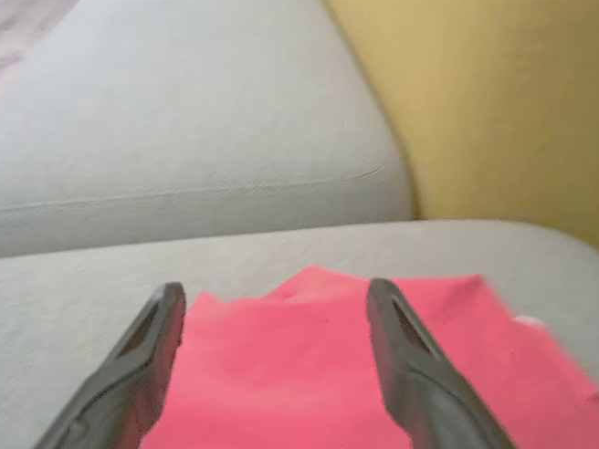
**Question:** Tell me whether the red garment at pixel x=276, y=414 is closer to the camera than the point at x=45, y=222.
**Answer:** Yes

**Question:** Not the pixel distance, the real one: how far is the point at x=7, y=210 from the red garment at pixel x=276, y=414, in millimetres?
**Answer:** Looks like 406 millimeters.

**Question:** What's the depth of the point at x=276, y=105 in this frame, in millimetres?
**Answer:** Depth: 544 millimeters.

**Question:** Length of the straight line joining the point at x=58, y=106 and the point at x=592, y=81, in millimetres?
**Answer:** About 557 millimeters, straight-line.

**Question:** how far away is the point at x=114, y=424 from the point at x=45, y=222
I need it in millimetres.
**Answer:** About 444 millimeters.

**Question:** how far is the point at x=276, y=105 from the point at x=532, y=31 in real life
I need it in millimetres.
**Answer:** Roughly 275 millimeters in a straight line.

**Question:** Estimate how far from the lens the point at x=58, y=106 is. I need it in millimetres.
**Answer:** Depth: 547 millimeters.

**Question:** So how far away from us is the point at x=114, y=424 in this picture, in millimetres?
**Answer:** I'd estimate 65 millimeters.

